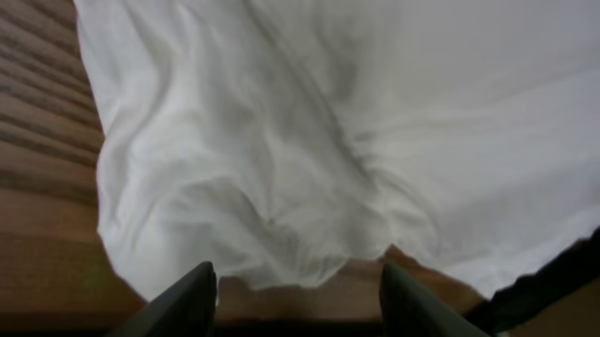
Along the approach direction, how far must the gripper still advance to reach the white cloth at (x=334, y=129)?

In the gripper's forward direction, the gap from the tips to the white cloth at (x=334, y=129) measures 3.1 in.

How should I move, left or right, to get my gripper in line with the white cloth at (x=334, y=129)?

To bring the tool in line with the white cloth at (x=334, y=129), nudge it right.

